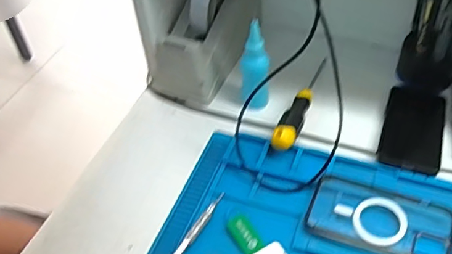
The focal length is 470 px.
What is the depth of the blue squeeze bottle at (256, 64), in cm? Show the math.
Edge pixels: (254, 18), (254, 110)
True span across the view ≈ 11.4 cm
Span in the image = 110 − 18 = 92 px
Distance from the camera = focal length × true span / span in the image = 470 × 11.4 / 92 = 58.2 cm
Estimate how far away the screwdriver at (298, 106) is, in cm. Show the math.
Edge pixels: (324, 58), (279, 152)
True span across the view ≈ 13.7 cm
Span in the image = √((324 − 279)² + (152 − 58)²) = 104 px
Distance from the camera = focal length × true span / span in the image = 470 × 13.7 / 104 = 61.9 cm
